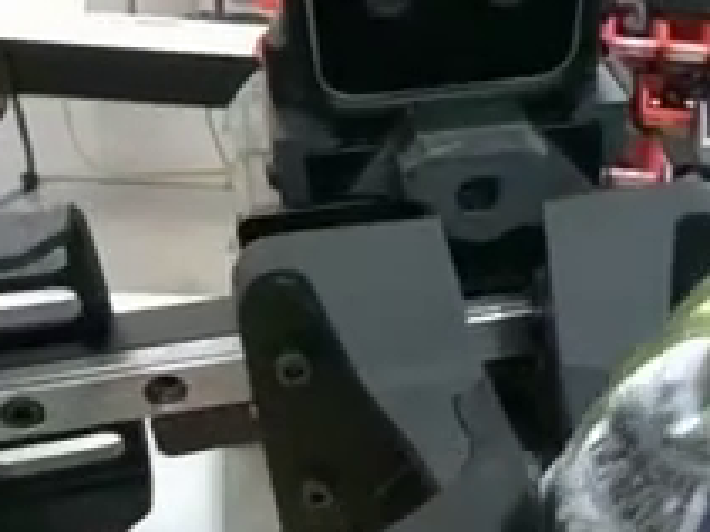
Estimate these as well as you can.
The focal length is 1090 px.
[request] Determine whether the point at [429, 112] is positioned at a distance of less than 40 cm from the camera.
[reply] Yes.
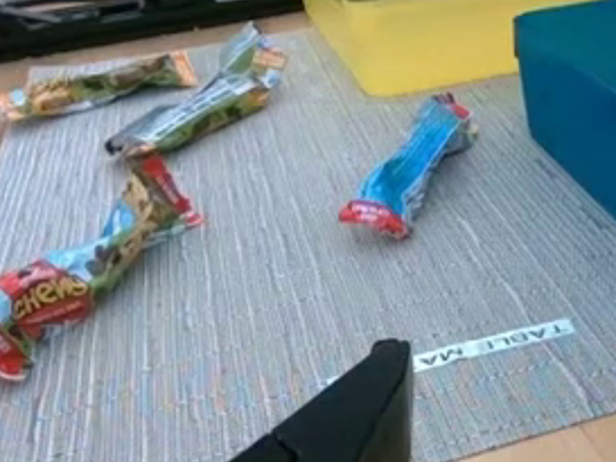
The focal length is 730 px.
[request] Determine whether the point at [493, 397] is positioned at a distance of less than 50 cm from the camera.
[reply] Yes.
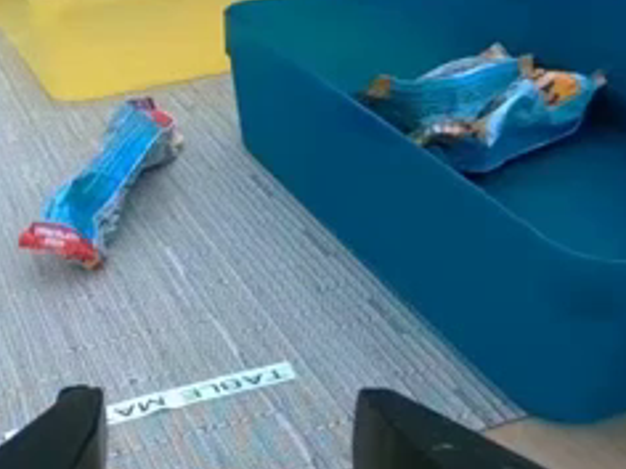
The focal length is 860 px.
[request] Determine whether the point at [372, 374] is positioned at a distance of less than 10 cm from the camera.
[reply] No.
